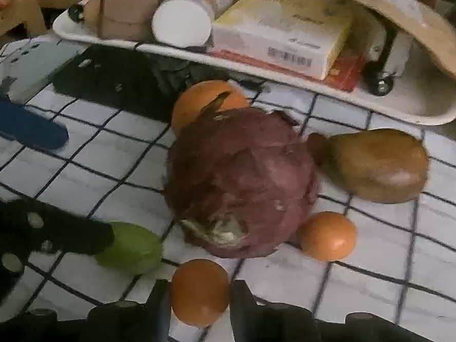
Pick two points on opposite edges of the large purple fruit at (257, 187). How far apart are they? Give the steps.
Physical size ≈ 7.6 cm
Endpoints: (168, 151), (312, 209)
Size in pixels = √((312 - 168)² + (209 - 151)²) = 155 px
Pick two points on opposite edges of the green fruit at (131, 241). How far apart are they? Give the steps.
Physical size ≈ 2.6 cm
Endpoints: (123, 271), (137, 224)
Size in pixels = √((137 - 123)² + (271 - 224)²) = 49 px
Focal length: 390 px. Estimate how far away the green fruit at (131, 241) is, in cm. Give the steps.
Distance from the camera = focal length · physical size / size in pixels = 390 · 2.6 / 49 = 20.7 cm
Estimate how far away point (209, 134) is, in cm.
17.4
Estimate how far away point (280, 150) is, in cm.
16.8
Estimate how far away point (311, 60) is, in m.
0.302
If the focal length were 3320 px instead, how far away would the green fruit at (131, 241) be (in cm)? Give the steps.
Distance from the camera = focal length · physical size / size in pixels = 3320 · 2.6 / 49 = 176.2 cm
